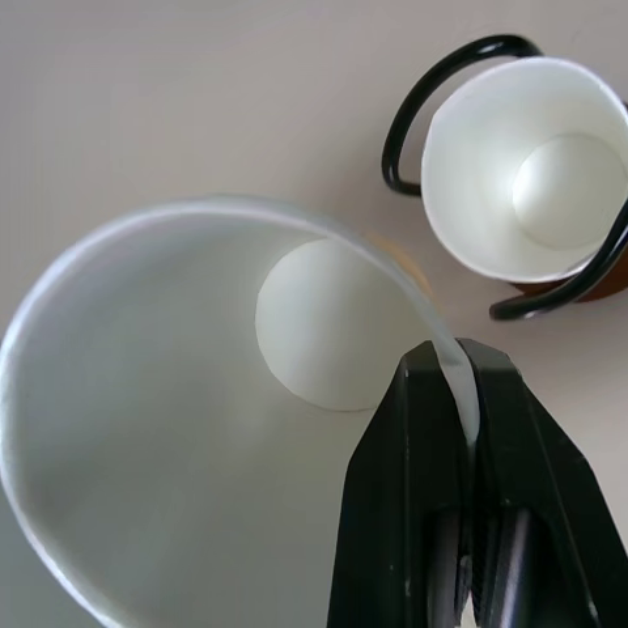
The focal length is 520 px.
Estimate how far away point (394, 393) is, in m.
0.072
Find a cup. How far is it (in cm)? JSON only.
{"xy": [534, 190], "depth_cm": 26.9}
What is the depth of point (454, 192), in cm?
23.0
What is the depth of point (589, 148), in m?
0.249
